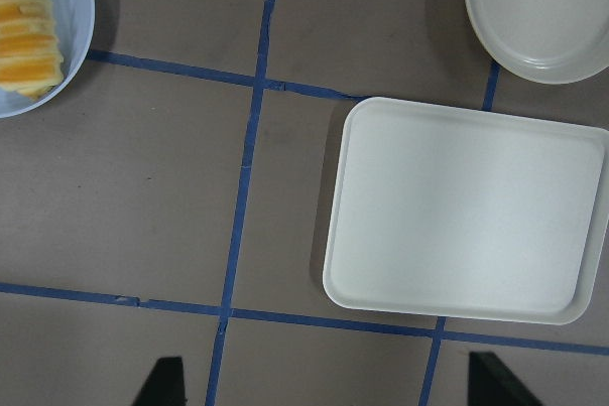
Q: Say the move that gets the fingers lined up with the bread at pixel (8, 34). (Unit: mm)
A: 247 mm left; 166 mm up
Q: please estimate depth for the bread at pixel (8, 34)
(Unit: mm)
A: 391 mm
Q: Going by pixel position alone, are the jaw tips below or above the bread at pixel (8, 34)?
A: below
